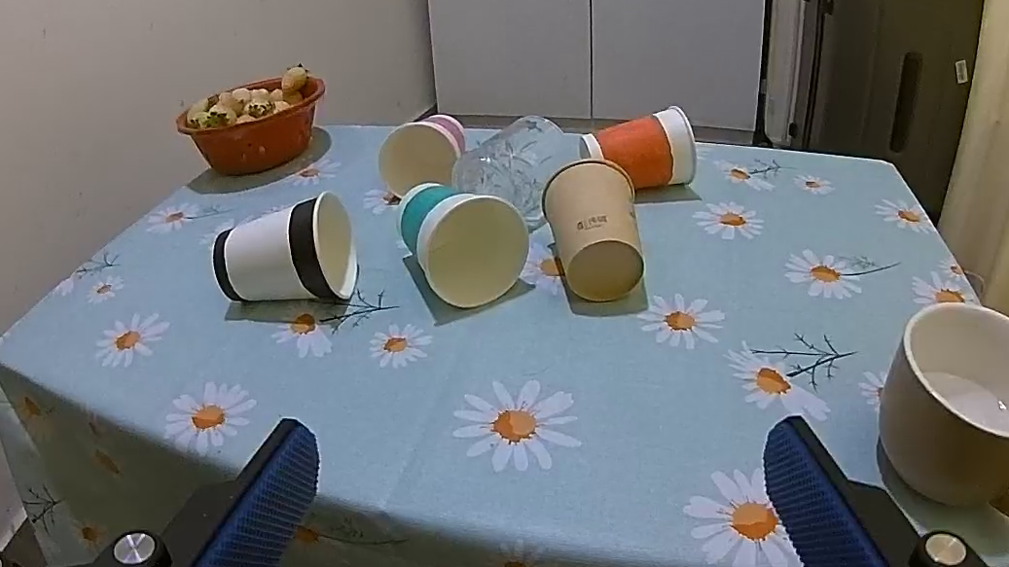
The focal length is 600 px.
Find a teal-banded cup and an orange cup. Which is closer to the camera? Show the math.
Teal-banded cup: at (465, 241), depth ≈ 37.8 cm
Orange cup: at (654, 149), depth ≈ 50.0 cm
Comparison: 37.8 < 50.0
Closer: teal-banded cup
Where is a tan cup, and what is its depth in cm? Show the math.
Pixel: (590, 202)
Edge pixels: (553, 235), (636, 224)
Apparent span = √((636 - 553)² + (235 - 224)²) = 84 px
Real span ≈ 5.5 cm
Distance from the camera = focal length · real span / apparent span = 600 · 5.5 / 84 = 39.3 cm
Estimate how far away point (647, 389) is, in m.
0.327
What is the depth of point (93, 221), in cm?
72.1
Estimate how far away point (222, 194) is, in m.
0.579
